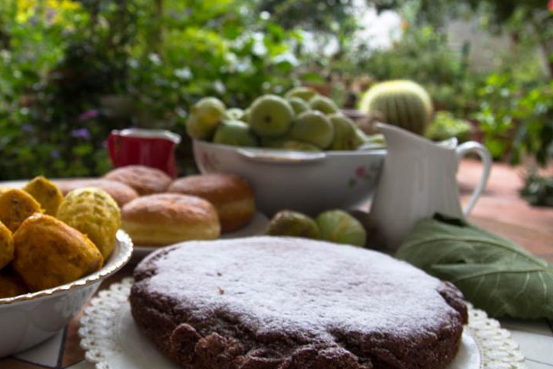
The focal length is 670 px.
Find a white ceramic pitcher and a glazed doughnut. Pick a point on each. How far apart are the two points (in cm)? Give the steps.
White ceramic pitcher: at (421, 181), depth ≈ 75.7 cm
Glazed doughnut: at (169, 219), depth ≈ 67.7 cm
Offset in the image plane ≈ 28.5 cm
Depth offset = 75.7 - 67.7 = 8.0 cm
Total distance = sqrt(offset in the image plane^2 + depth offset^2) = sqrt(28.5^2 + 8.0^2) = 29.6 cm
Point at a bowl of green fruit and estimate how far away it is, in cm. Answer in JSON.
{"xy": [288, 151], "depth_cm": 80.0}
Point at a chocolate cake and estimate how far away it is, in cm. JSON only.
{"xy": [296, 318], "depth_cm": 47.8}
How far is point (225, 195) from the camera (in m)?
0.766
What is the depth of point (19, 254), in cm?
49.6
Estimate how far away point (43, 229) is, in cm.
49.5
